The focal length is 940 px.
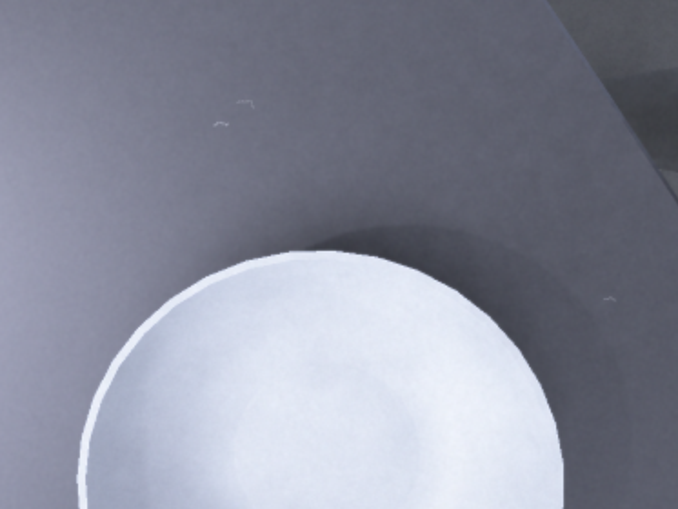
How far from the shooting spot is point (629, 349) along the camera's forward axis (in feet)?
1.26

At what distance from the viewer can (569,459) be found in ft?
1.29

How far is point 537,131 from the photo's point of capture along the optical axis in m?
0.37

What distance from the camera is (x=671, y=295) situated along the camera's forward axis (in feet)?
1.25

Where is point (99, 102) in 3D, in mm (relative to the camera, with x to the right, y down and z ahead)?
(-96, -61, 379)

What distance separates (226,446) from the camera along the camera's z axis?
1.291ft

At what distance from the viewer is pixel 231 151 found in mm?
380

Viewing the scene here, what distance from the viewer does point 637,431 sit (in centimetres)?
39.0

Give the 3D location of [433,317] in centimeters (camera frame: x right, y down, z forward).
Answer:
(3.6, 2.4, 36.1)

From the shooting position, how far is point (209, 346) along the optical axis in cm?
37.5

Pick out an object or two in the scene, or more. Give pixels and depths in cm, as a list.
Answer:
- bowl [317, 437]: 39.2 cm
